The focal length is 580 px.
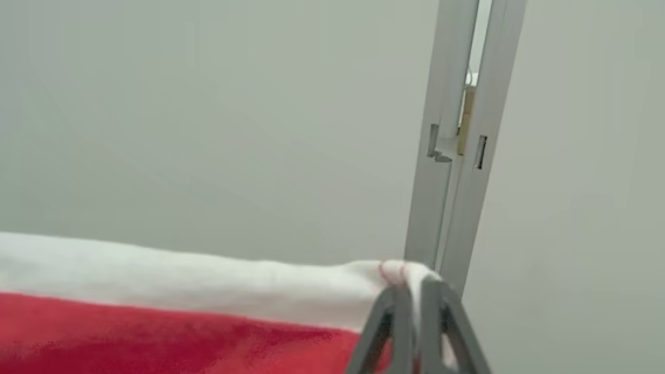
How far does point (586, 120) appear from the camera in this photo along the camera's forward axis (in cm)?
54.4

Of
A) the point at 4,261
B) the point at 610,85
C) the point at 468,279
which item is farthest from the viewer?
the point at 468,279

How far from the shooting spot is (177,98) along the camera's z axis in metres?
0.729

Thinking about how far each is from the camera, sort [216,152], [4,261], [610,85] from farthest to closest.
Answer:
[216,152] → [610,85] → [4,261]

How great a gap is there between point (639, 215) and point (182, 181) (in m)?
0.537

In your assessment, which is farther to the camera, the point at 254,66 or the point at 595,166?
the point at 254,66

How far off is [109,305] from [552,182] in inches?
20.13

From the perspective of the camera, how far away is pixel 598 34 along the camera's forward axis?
1.710 ft

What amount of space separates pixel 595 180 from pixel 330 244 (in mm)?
308

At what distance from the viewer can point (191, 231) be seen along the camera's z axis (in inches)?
30.46

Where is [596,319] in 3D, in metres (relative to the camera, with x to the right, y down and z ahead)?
(0.284, 0.142, 0.585)

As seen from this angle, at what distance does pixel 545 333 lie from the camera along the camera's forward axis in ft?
2.015

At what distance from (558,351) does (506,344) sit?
0.058 meters

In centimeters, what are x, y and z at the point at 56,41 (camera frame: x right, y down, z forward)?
(-34.2, -17.9, 77.8)

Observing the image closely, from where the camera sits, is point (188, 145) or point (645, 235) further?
point (188, 145)

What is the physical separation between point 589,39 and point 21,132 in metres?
0.741

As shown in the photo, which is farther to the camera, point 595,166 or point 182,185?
point 182,185

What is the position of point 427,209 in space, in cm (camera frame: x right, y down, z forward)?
(10.5, 2.5, 63.5)

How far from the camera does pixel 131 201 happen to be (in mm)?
803

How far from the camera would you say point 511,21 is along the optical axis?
1.811 ft

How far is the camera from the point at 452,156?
23.95 inches

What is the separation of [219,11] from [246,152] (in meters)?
0.157

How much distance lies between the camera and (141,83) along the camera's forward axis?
742 millimetres
